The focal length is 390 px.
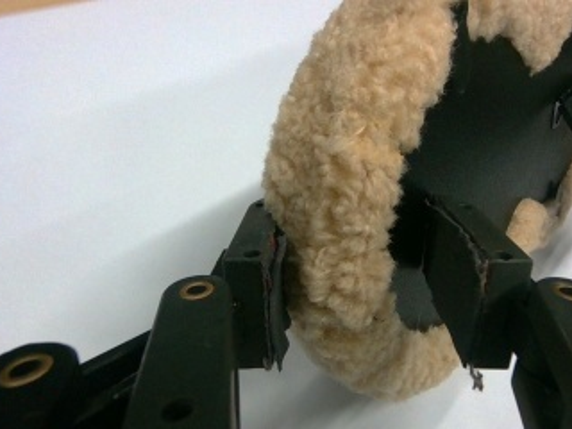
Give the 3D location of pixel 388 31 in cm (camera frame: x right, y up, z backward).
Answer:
(2.1, 3.7, -7.6)

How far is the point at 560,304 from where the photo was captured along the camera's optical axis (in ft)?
0.20

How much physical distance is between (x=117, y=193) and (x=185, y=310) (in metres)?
0.14

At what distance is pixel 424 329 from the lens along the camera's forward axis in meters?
0.12

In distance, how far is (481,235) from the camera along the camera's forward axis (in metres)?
0.08

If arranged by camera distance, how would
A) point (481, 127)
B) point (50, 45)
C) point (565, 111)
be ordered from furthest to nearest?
point (50, 45), point (565, 111), point (481, 127)

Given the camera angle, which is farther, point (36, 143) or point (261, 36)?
point (261, 36)

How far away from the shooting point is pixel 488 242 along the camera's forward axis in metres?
0.07

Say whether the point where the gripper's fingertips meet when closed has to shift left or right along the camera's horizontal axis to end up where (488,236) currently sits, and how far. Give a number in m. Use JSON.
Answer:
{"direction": "right", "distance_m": 0.021}

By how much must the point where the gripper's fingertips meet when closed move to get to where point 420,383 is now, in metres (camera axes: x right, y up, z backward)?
(0.022, -0.051, -0.009)

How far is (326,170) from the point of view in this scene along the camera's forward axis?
3.11 inches

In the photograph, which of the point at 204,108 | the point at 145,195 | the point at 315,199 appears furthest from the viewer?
the point at 204,108

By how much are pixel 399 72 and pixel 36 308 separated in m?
0.15

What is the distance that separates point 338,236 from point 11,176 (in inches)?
7.13

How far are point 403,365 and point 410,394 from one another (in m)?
0.02

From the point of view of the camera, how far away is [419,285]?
0.351ft

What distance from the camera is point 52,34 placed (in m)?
0.28

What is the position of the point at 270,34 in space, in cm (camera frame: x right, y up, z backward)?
(-1.1, 14.0, -30.3)

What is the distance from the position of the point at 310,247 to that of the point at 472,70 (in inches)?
2.39

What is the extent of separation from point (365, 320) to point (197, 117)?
0.592ft

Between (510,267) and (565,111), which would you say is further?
(565,111)

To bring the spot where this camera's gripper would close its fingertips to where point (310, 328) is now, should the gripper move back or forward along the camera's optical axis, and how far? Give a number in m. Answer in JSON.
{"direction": "back", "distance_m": 0.019}

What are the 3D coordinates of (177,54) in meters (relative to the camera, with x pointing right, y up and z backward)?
(-0.074, 0.110, -0.275)

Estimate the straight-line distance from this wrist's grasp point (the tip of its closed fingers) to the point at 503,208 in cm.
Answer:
8.6

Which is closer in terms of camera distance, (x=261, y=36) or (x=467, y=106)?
(x=467, y=106)

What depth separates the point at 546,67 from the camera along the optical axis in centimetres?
12.9

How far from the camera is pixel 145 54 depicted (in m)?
0.27
